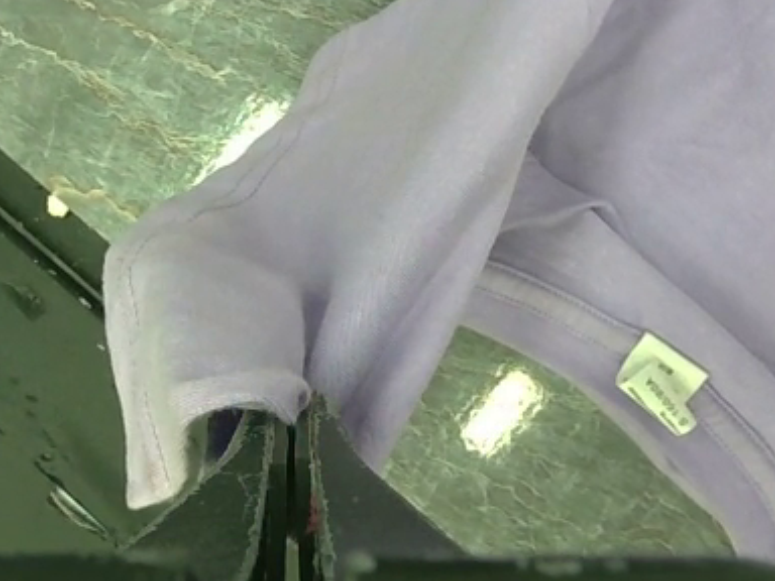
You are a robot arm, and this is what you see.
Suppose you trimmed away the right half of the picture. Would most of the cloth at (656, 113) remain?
No.
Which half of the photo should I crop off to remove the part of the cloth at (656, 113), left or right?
Right.
